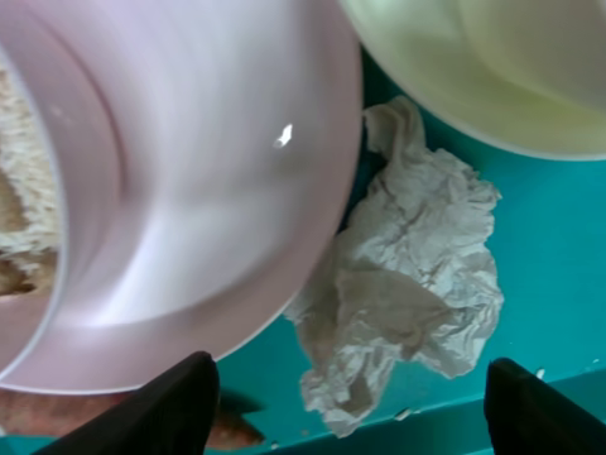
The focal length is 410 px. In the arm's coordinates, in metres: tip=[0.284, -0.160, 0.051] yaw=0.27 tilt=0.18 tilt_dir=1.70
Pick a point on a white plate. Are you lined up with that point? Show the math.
White plate: at (227, 76)
Going straight down, the gripper lands at: (349, 323)
Offset right in the picture ≈ -0.036 m
Offset up in the picture ≈ 0.068 m
Picture right, in the arm's axes = (cos(yaw), sin(yaw)) = (cos(0.27), sin(0.27)) = (0.964, 0.267)
Picture up, in the arm's axes = (-sin(yaw), cos(yaw)) = (-0.267, 0.964)
Move = offset right · picture right + offset up · picture up = -0.036 · (0.964, 0.267) + 0.068 · (-0.267, 0.964) = (-0.053, 0.056) m
Target = tip + move = (0.284, -0.160) + (-0.053, 0.056) = (0.231, -0.104) m
Length of the move = √((-0.053)² + 0.056²) = 0.077 m
Lined up (within 0.02 m)? 0.077 ≥ 0.02, so no
